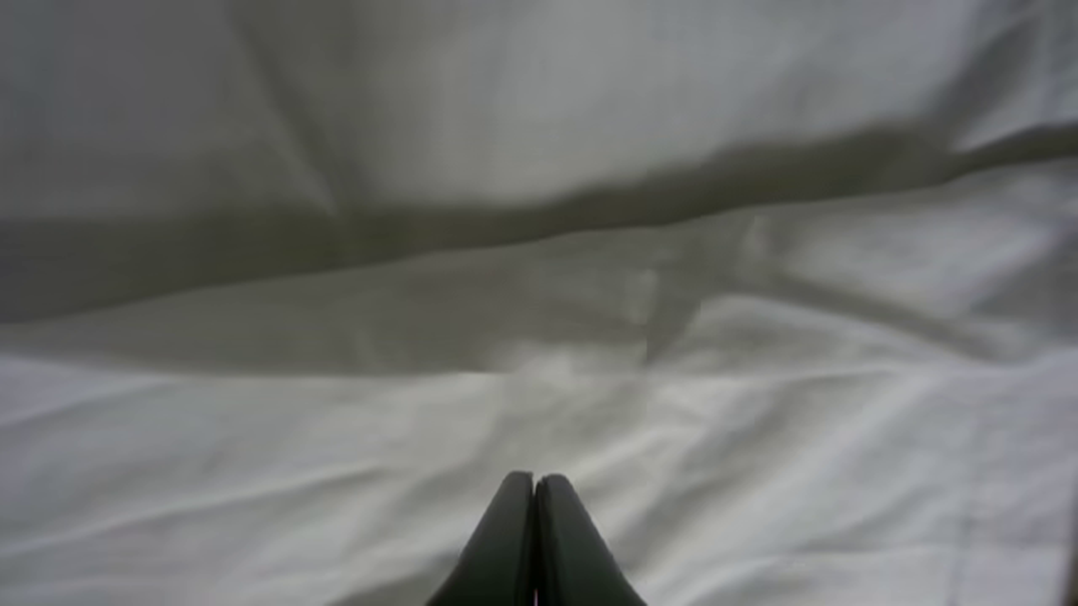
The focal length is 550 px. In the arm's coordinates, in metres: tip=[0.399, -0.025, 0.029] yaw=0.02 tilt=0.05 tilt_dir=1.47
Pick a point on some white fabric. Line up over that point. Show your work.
White fabric: pixel (784, 369)
Where the gripper would land: (533, 393)
Gap right in the picture ≈ 0.058 m
Gap up in the picture ≈ 0.007 m
Picture right, in the arm's axes = (cos(yaw), sin(yaw)) = (cos(0.02), sin(0.02)) = (1.000, 0.020)
Picture up, in the arm's axes = (-sin(yaw), cos(yaw)) = (-0.020, 1.000)
Move = gap right × picture right + gap up × picture up = 0.058 × (1.000, 0.020) + 0.007 × (-0.020, 1.000) = (0.058, 0.008) m
Goal = tip + move = (0.399, -0.025) + (0.058, 0.008) = (0.457, -0.017) m
Length of the move = √(0.058² + 0.008²) = 0.059 m
Lined up before moving (within 0.02 m)? 0.059 ≥ 0.02, so no
